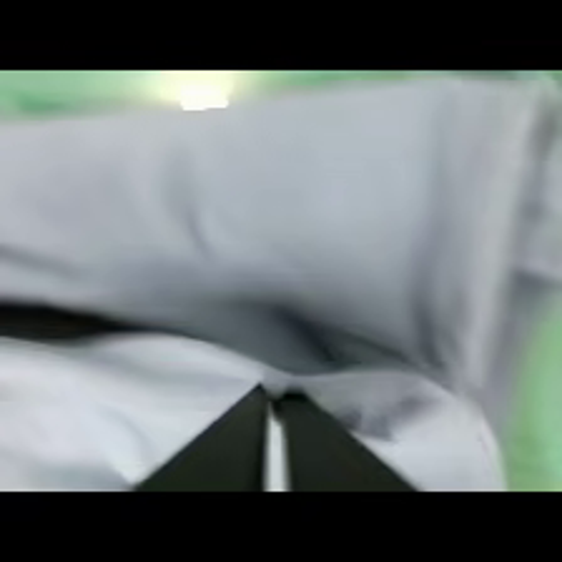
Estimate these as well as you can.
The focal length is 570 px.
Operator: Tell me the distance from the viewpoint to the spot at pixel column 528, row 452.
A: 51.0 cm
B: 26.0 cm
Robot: B: 26.0 cm
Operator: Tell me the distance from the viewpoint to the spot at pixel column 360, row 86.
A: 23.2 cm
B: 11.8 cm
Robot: A: 23.2 cm
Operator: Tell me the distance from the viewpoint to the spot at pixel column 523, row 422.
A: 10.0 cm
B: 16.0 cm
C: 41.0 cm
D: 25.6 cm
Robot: D: 25.6 cm
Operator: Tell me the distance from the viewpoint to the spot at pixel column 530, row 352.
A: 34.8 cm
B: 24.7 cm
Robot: B: 24.7 cm
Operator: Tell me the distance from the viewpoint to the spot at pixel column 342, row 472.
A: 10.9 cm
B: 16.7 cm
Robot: A: 10.9 cm
